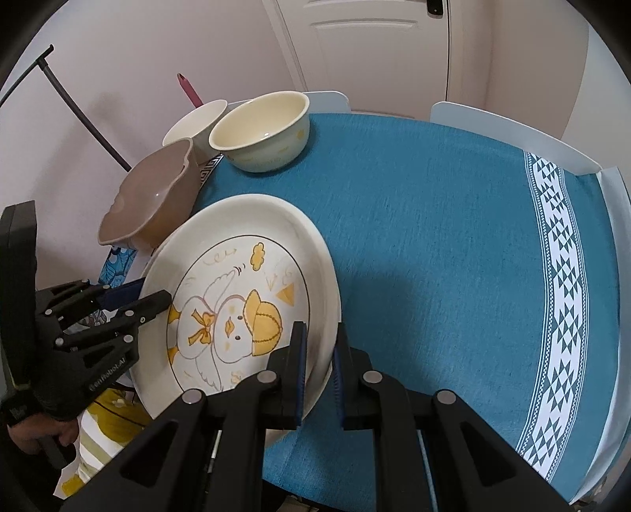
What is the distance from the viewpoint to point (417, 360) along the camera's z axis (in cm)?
13.8

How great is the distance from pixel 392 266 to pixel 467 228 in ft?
0.234

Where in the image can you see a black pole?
(77,109)

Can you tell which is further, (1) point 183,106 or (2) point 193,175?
(1) point 183,106

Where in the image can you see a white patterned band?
(559, 275)

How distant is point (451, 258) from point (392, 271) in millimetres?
46

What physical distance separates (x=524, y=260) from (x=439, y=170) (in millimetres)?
110

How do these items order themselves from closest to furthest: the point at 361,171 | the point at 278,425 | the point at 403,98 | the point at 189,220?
the point at 278,425
the point at 189,220
the point at 361,171
the point at 403,98

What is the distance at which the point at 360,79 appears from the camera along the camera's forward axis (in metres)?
0.894

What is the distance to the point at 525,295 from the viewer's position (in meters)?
0.132

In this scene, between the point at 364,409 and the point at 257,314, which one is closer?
the point at 364,409

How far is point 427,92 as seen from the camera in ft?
2.665

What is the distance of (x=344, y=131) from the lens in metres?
0.234

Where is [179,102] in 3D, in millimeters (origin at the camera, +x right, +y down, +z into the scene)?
(-437, -526, 549)

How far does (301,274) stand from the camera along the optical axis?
5.69 inches

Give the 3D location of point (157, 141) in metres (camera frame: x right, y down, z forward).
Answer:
(-0.481, -0.381, 0.545)

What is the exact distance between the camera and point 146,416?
0.444ft

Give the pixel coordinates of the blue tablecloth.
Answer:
(453, 244)

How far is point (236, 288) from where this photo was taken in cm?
16.0

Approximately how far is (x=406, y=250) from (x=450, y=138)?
14.5 centimetres
